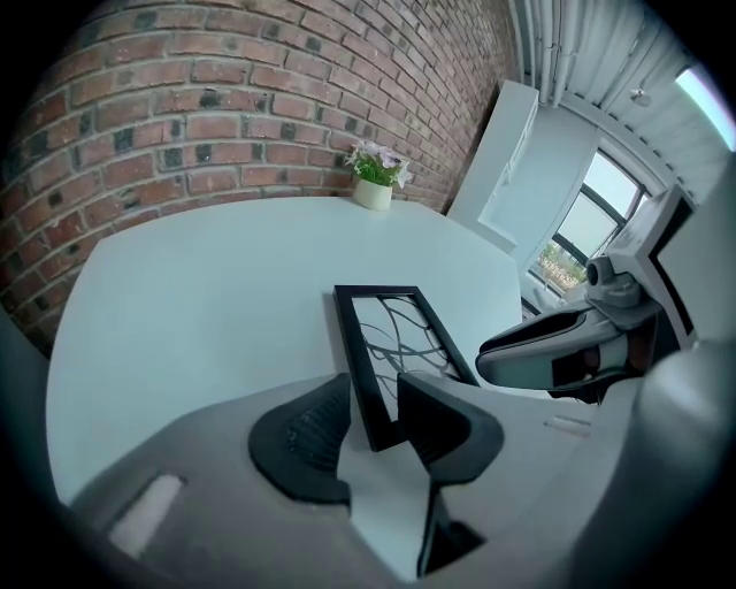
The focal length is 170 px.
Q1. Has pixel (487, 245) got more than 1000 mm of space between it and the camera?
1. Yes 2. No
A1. 2

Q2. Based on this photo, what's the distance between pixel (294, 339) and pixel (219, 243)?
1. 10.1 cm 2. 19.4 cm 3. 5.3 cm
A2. 2

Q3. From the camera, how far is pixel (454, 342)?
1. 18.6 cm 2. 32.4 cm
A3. 1

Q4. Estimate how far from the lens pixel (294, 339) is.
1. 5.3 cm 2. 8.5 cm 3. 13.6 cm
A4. 3

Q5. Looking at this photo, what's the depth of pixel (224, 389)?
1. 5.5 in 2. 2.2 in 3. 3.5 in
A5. 3

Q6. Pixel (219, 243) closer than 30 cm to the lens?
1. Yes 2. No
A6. 1

